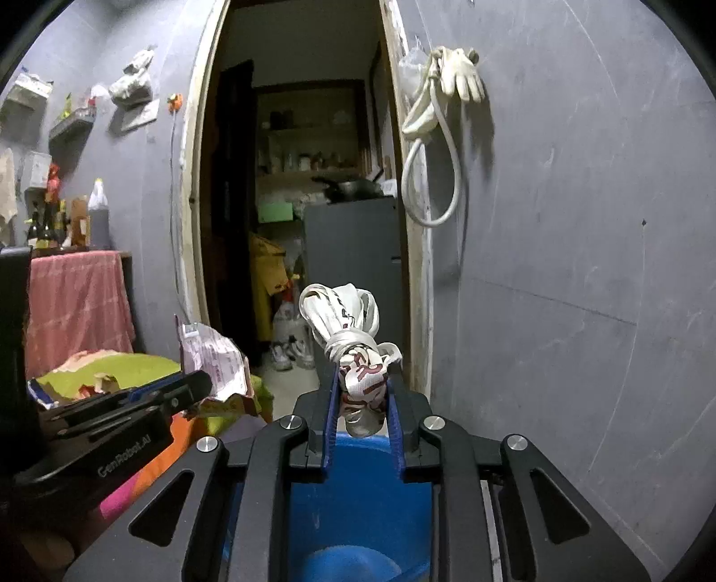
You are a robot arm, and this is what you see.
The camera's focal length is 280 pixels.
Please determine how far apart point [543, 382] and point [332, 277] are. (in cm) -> About 87.6 centimetres, straight-line.
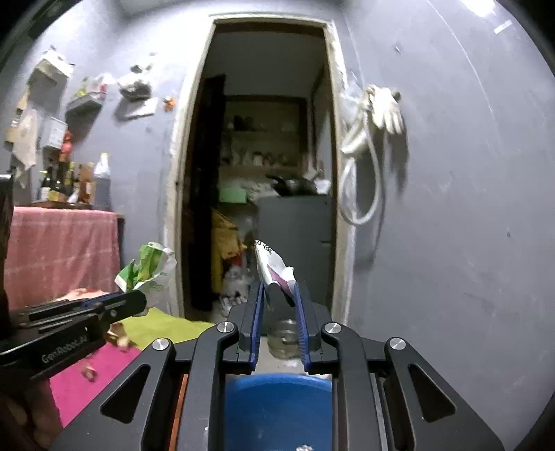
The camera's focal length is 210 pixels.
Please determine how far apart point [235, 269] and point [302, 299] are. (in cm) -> About 163.9 centimetres, straight-line.
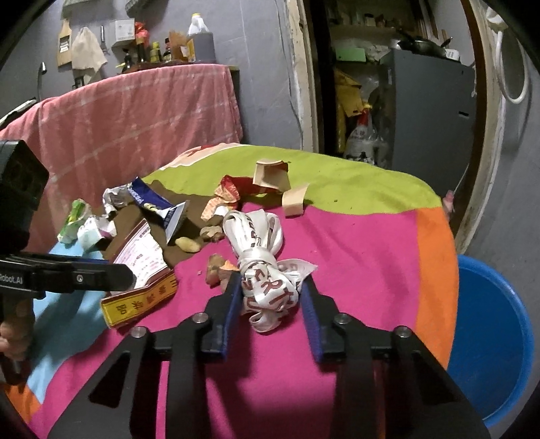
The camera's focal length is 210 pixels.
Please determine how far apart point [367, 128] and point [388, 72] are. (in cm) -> About 57.8 centimetres, straight-line.
